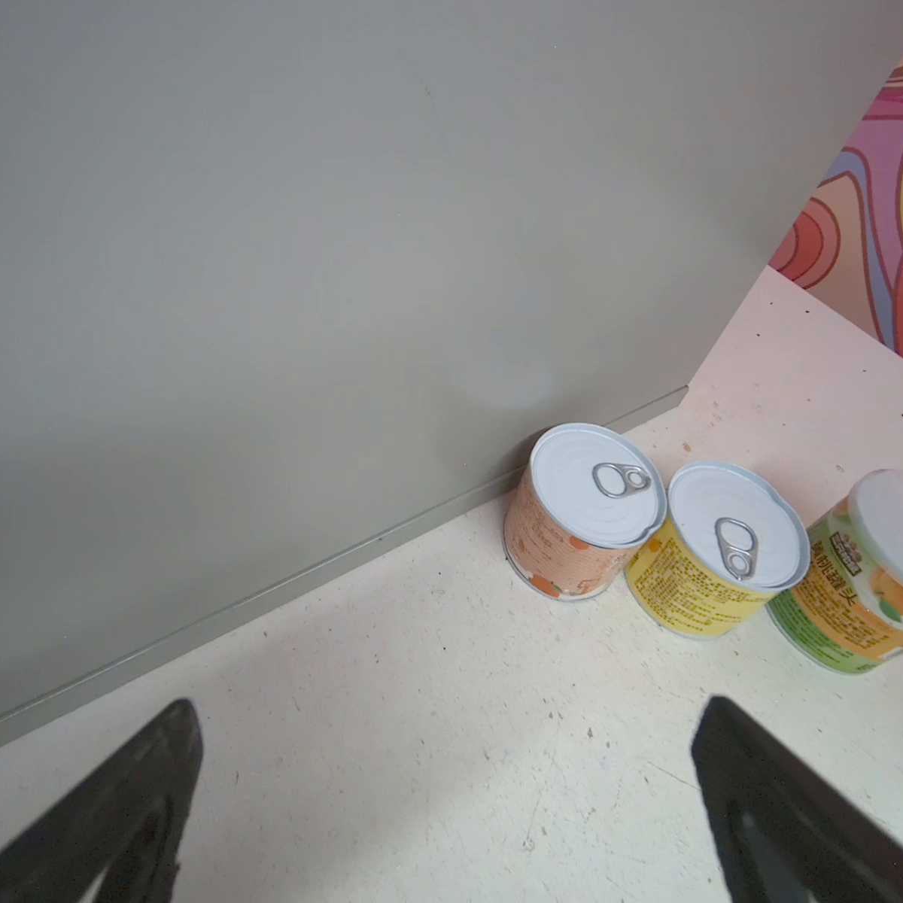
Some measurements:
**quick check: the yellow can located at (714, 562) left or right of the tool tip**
right

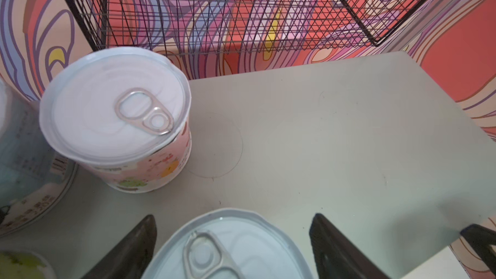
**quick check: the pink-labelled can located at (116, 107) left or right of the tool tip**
left

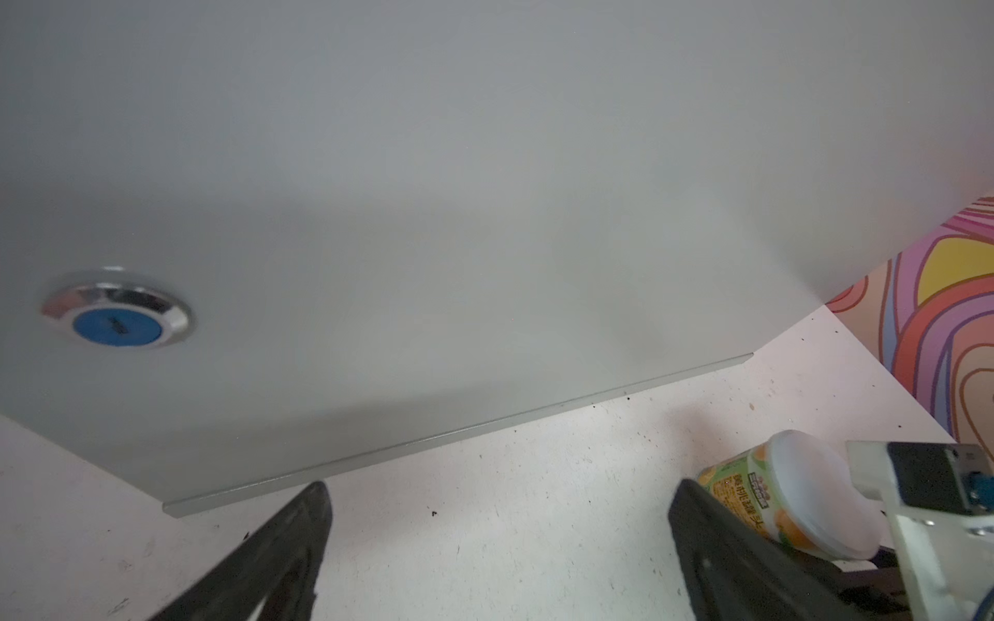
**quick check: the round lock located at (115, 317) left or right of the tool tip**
left

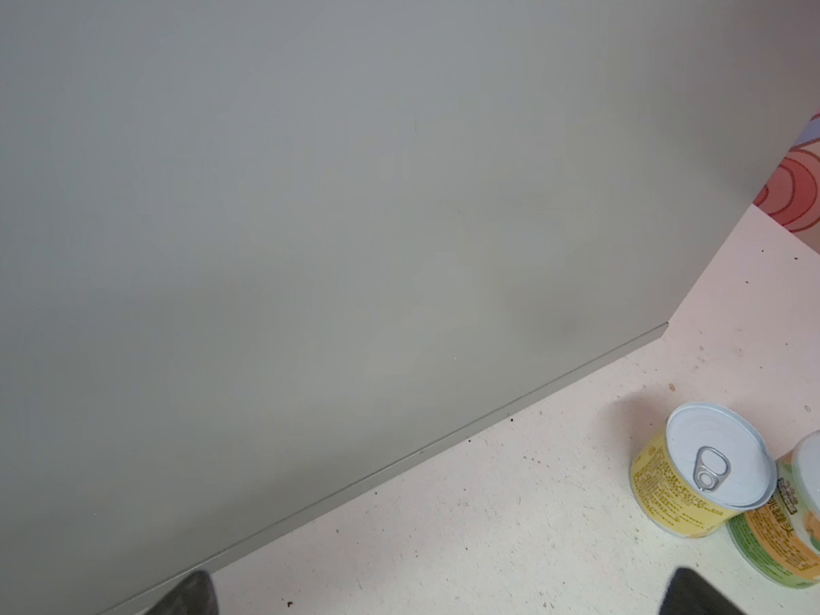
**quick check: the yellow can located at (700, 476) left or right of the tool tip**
right

